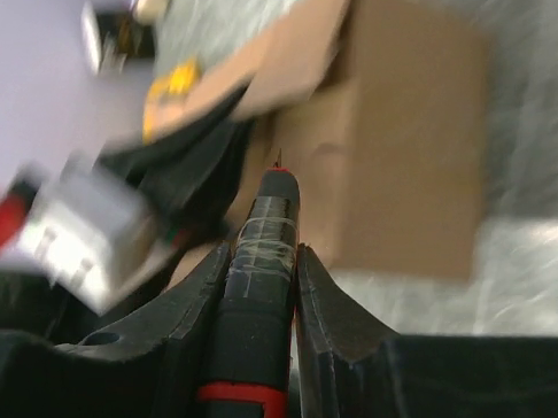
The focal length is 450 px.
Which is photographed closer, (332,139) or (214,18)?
(332,139)

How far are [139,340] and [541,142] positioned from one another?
0.273m

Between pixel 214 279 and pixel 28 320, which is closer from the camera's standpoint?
pixel 214 279

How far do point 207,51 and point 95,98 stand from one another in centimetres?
31.5

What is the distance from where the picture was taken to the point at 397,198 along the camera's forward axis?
23.3 cm

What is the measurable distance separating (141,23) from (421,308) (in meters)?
0.639

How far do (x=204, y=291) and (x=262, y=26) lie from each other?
44.4 cm

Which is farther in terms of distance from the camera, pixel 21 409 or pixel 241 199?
pixel 241 199

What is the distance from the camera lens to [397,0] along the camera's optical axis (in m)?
0.230

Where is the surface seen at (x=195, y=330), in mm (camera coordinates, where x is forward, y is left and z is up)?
(86, 16, -23)

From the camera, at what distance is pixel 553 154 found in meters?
0.266

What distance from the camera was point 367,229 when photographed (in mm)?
223

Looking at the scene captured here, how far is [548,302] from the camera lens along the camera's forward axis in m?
0.294

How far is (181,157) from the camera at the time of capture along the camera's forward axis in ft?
0.857

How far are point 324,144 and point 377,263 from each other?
67 mm

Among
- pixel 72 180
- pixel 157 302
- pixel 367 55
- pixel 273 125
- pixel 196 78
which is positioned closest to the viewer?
pixel 157 302

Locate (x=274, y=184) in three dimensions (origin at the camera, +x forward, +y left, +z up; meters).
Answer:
(0.158, 0.001, 0.009)

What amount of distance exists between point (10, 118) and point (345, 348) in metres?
0.853

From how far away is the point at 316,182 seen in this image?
238 mm

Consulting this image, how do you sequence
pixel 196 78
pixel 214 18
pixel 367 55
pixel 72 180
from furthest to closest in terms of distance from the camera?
pixel 196 78 → pixel 214 18 → pixel 367 55 → pixel 72 180

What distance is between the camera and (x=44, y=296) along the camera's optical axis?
0.800ft

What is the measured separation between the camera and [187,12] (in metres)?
0.644

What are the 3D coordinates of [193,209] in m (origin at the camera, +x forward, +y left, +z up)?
(0.252, 0.048, 0.000)
